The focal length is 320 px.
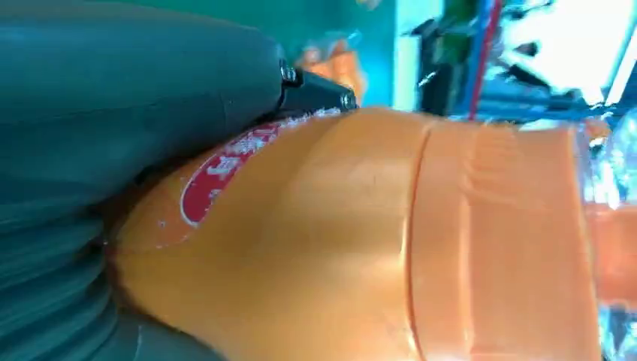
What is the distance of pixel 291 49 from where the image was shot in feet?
1.424

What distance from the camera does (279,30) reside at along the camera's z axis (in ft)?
1.332
